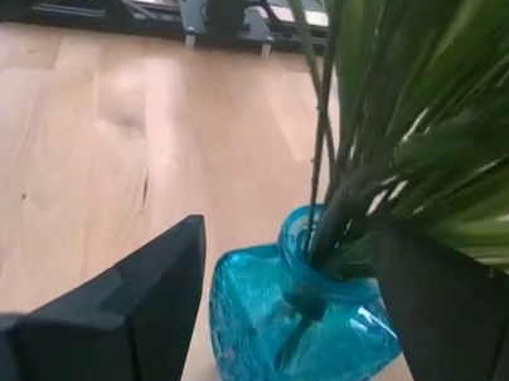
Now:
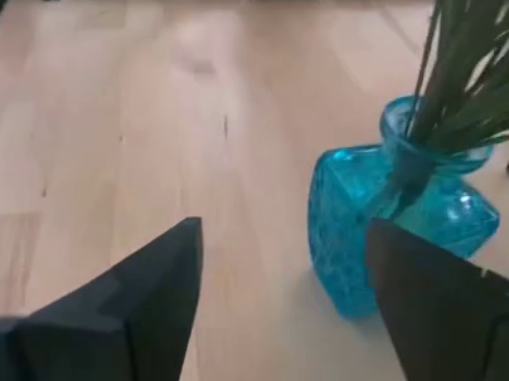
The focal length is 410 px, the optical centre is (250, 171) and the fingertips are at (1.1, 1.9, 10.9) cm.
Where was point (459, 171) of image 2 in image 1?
[353, 301]
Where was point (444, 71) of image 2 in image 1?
[345, 179]
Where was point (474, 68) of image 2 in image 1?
[373, 198]
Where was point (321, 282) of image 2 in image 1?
out of view
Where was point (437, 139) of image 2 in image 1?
[337, 262]
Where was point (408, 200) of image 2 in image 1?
[307, 323]
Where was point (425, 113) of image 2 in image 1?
[325, 228]
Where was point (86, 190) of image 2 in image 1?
out of view
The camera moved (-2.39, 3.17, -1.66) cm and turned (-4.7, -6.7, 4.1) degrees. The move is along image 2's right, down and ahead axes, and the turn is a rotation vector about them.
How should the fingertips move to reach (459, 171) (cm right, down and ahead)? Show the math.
Match in image 1: (353, 301)
Lens distortion: small
Without the rotation = (353, 301) rotated by (4.7, 6.7, -4.1) degrees = (411, 260)
Disparity in y = 260 - 171 = 89 px
Pixels from centre = 260 - 171 = 89 px
Depth = (focal length × move down - pixels from centre × move ahead) / disparity = (410 × 3.17 - 89 × (-1.66)) / 89 = (1299.7 - (-147.74)) / 89 = 1447.44 / 89 = 16.3 cm
Right of the camera = (x - centre x) × depth / focal length = (459 - 250) × 16.3 / 410 = 8.3 cm
Down from the camera = (y - centre y) × depth / focal length = (171 - 171) × 16.3 / 410 = 0.0 cm
Offset = (right, down, depth) - fingertips = (8.3, 0.0, 16.3) - (1.1, 1.9, 10.9) = (7.2, -1.9, 5.4) cm
Is that point where the fingertips would close? no
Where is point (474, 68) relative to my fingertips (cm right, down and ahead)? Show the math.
Match in image 1: (373, 198)
Lens distortion: small
Without the rotation = (373, 198) rotated by (4.7, 6.7, -4.1) degrees = (428, 154)
Disparity in y = 154 - 68 = 86 px
Pixels from centre = 154 - 171 = -17 px
Depth = (focal length × move down - pixels from centre × move ahead) / disparity = (410 × 3.17 - (-17) × (-1.66)) / 86 = (1299.7 - 28.22) / 86 = 1271.48 / 86 = 14.8 cm
Right of the camera = (x - centre x) × depth / focal length = (474 - 250) × 14.8 / 410 = 8.1 cm
Down from the camera = (y - centre y) × depth / focal length = (68 - 171) × 14.8 / 410 = -3.7 cm
Offset = (right, down, depth) - fingertips = (8.1, -3.7, 14.8) - (1.1, 1.9, 10.9) = (7.0, -5.6, 3.9) cm
Is that point where the fingertips would close? no
